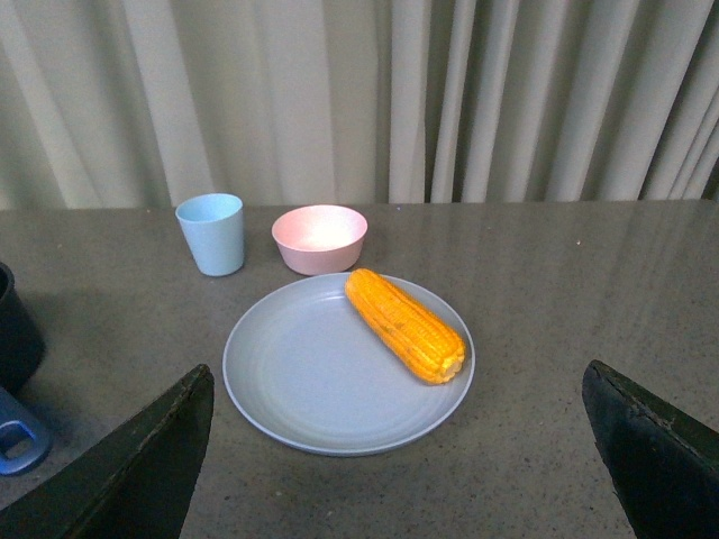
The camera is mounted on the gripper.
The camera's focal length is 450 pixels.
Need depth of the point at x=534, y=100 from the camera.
about 25.5 inches
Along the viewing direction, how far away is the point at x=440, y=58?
about 24.4 inches
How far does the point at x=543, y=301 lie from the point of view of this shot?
about 20.0 inches
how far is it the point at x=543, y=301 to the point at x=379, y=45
about 16.1 inches
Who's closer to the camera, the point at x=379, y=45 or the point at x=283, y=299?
the point at x=283, y=299
